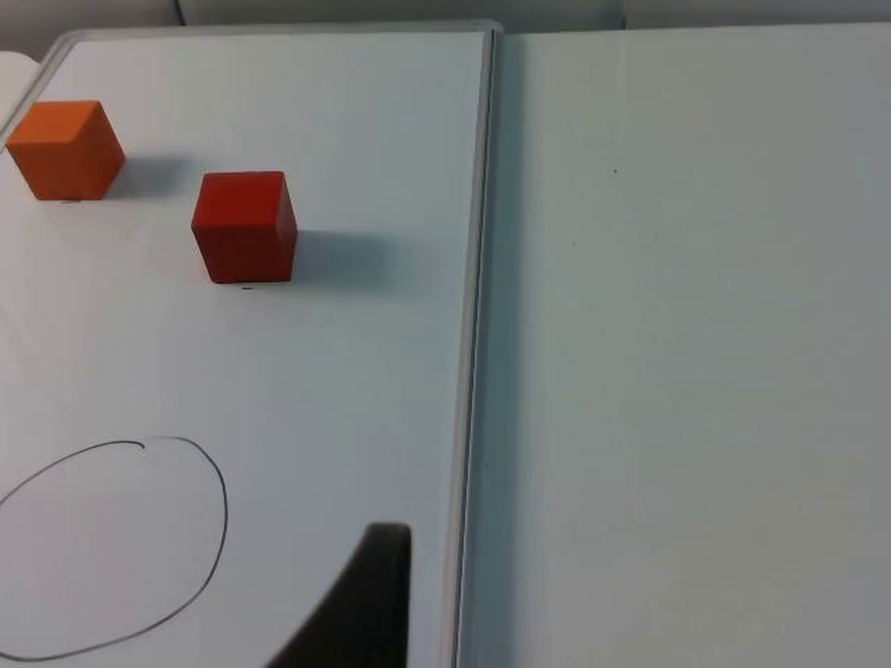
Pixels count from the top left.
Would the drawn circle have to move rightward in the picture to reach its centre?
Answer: yes
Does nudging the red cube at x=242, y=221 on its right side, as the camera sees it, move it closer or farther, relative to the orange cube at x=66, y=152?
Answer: closer
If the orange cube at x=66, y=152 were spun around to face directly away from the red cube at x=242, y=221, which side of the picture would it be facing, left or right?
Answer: left
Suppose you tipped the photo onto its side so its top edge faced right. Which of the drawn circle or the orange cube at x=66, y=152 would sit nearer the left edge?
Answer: the drawn circle
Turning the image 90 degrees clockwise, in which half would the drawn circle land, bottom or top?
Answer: top
